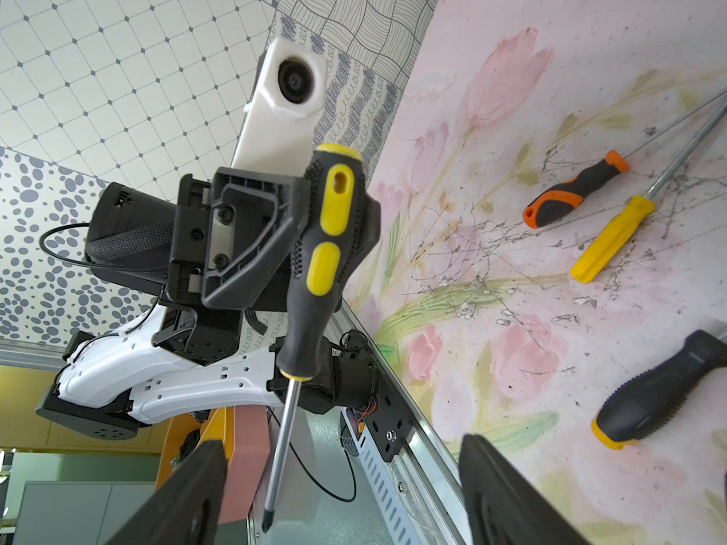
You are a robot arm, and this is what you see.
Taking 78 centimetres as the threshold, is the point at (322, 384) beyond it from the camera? Nope
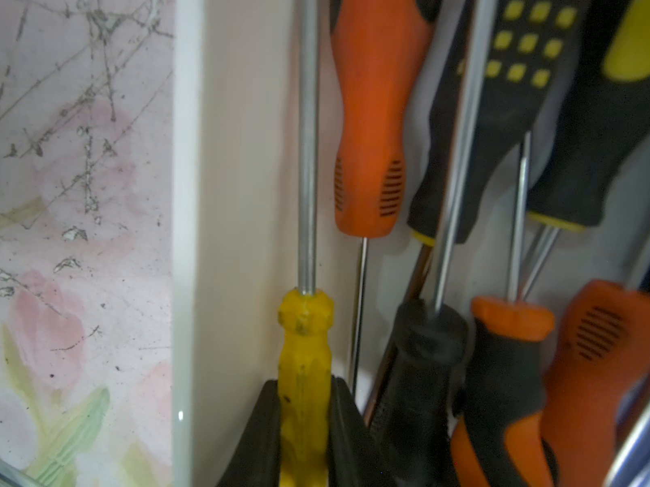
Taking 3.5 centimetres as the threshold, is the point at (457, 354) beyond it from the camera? Yep
